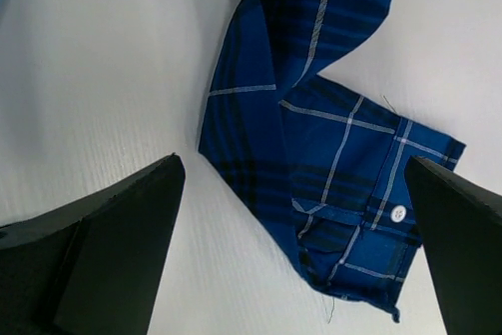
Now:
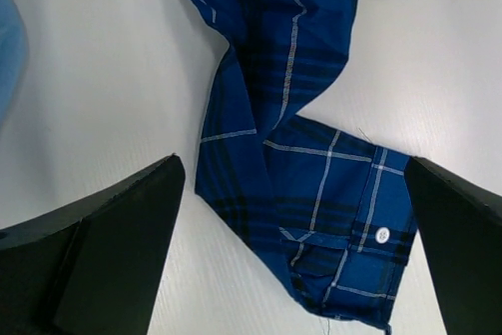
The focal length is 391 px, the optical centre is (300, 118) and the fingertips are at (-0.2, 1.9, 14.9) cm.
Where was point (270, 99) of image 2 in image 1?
[295, 52]
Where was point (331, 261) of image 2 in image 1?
[342, 237]
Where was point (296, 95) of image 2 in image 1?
[325, 50]
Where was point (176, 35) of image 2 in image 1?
out of view
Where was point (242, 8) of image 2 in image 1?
out of view
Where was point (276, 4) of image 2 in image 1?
out of view
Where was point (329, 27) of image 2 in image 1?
out of view
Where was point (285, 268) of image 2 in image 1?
[294, 241]
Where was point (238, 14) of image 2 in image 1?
out of view
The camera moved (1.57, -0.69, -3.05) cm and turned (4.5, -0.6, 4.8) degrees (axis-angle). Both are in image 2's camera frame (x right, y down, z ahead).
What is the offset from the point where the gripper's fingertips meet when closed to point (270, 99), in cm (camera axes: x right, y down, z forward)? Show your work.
In image 1: (295, 52)
Lens distortion: small
Without the rotation = (295, 52) rotated by (-4.5, 0.6, -4.8) degrees = (295, 84)
Parallax in x = 295 − 270 = 25 px
Pixels from centre = 295 − 300 = -5 px
Depth = (focal length × move right − pixels from centre × move ahead) ÷ parallax = (391 × 1.57 − (-5) × (-3.05)) ÷ 25 = (613.87 − 15.25) ÷ 25 = 598.62 ÷ 25 = 23.9 cm
Right of the camera = (x − centre x) × depth ÷ focal length = (270 − 300) × 23.9 ÷ 391 = -1.8 cm
Down from the camera = (y − centre y) × depth ÷ focal length = (99 − 118) × 23.9 ÷ 391 = -1.2 cm
Offset = (right, down, depth) − fingertips = (-1.8, -1.2, 23.9) − (-0.2, 1.9, 14.9) = (-1.6, -3.1, 9.0) cm
Between the fingers? no
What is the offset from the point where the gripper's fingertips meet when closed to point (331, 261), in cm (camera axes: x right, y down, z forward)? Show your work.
In image 1: (342, 237)
Lens distortion: small
Without the rotation = (342, 237) rotated by (-4.5, 0.6, -4.8) degrees = (359, 267)
Parallax in x = 359 − 331 = 28 px
Pixels from centre = 359 − 300 = 59 px
Depth = (focal length × move right − pixels from centre × move ahead) ÷ parallax = (391 × 1.57 − 59 × (-3.05)) ÷ 28 = (613.87 − (-179.95)) ÷ 28 = 793.82 ÷ 28 = 28.4 cm
Right of the camera = (x − centre x) × depth ÷ focal length = (331 − 300) × 28.4 ÷ 391 = 2.3 cm
Down from the camera = (y − centre y) × depth ÷ focal length = (261 − 118) × 28.4 ÷ 391 = 10.4 cm
Offset = (right, down, depth) − fingertips = (2.3, 10.4, 28.4) − (-0.2, 1.9, 14.9) = (2.5, 8.5, 13.5) cm
Between the fingers? no
